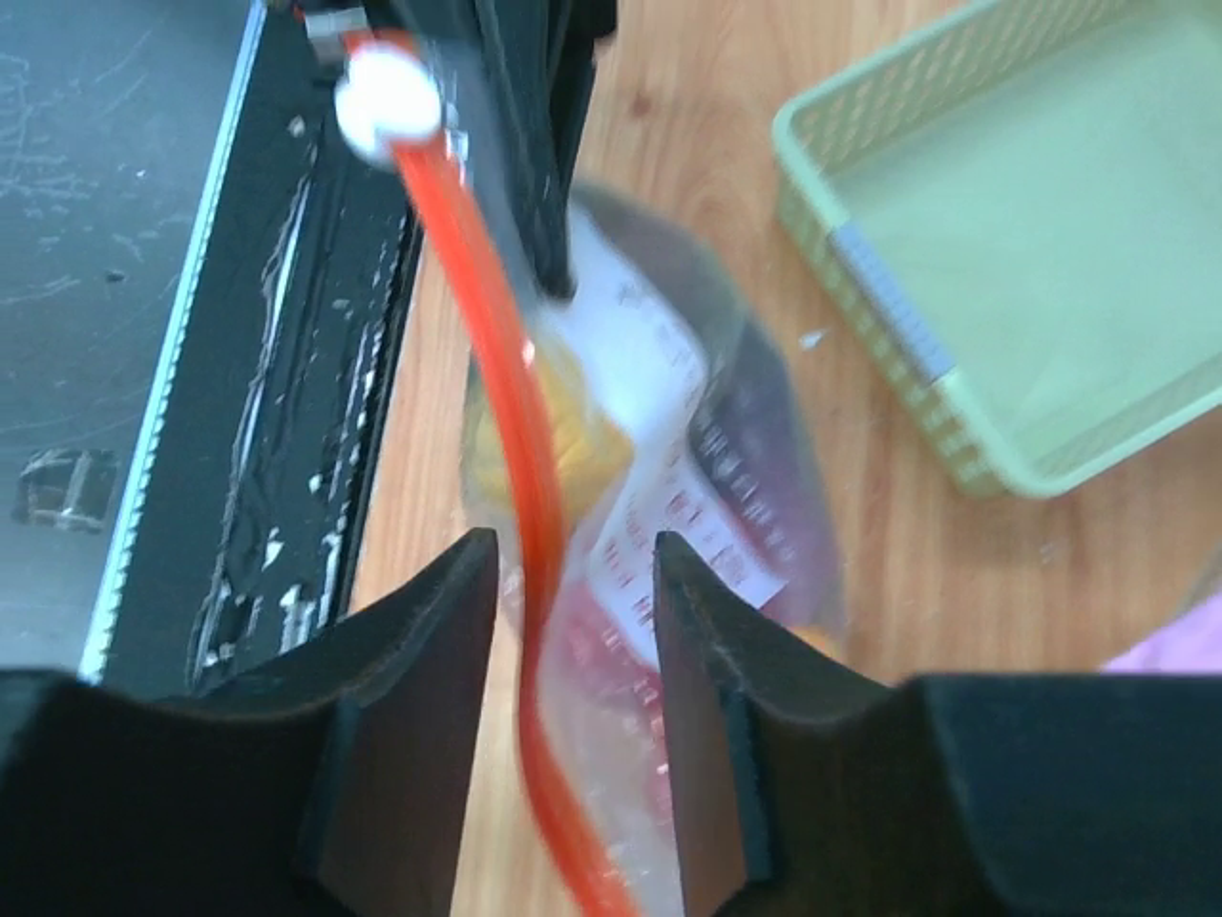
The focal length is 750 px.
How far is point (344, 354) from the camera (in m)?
0.424
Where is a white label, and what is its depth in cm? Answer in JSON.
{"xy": [642, 362], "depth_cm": 16.1}
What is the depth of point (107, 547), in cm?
40.8
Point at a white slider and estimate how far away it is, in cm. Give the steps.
Location: (388, 100)
Edge pixels: (341, 133), (427, 69)
Span in the image = sqrt((427 - 341)^2 + (133 - 69)^2) = 107 px
Physical span: about 1.8 cm
Depth = focal length * physical span / span in the image = 750 * 1.8 / 107 = 12.6 cm
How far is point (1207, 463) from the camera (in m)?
0.376
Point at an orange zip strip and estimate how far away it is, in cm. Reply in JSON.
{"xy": [447, 209], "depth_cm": 12.7}
